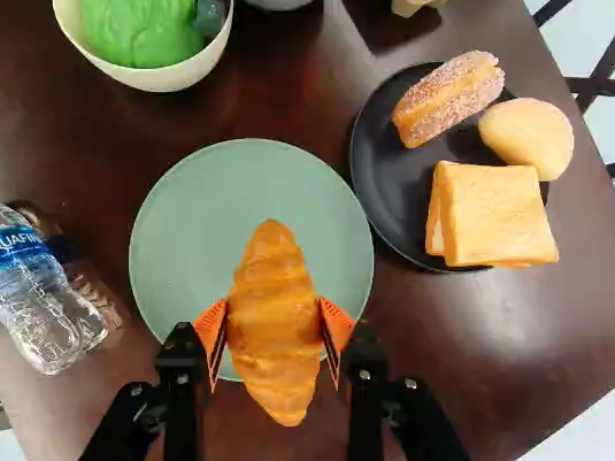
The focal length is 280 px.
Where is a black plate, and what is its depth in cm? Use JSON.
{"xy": [369, 196], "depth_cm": 31.6}
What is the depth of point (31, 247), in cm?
24.6
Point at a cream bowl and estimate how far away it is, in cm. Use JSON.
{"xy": [170, 76], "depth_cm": 25.9}
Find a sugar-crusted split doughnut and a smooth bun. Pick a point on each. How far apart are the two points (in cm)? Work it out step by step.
Sugar-crusted split doughnut: at (450, 98), depth: about 27.6 cm
Smooth bun: at (530, 135), depth: about 29.0 cm
Gap in the image plane: about 10.2 cm
Depth gap = 29.0 - 27.6 = 1.4 cm
Total distance = sqrt(gap in the image plane^2 + depth gap^2) = sqrt(10.2^2 + 1.4^2) = 10.3 cm
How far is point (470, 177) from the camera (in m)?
0.29
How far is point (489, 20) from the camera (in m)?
0.35
